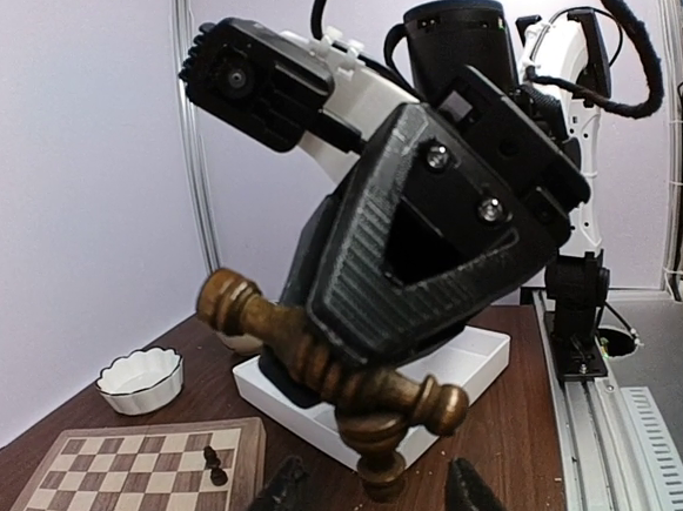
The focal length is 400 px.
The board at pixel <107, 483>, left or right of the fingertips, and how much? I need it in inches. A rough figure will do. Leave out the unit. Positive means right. -11
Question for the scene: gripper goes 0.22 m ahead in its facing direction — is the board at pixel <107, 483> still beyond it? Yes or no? no
